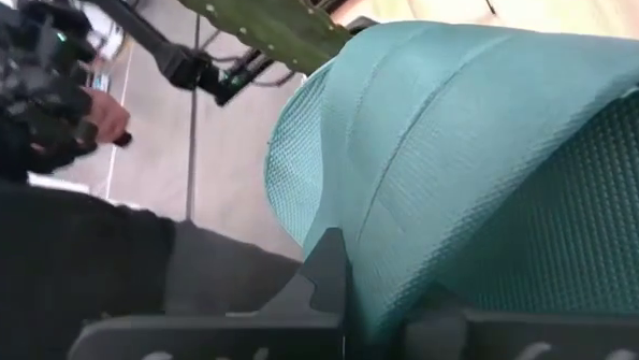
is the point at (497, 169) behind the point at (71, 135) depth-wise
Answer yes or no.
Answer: No.
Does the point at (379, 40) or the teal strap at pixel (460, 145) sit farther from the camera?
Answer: point at (379, 40)
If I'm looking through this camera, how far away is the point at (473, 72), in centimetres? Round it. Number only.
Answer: 8
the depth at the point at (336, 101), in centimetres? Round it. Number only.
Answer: 12
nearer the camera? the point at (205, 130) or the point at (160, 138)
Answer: point at (205, 130)
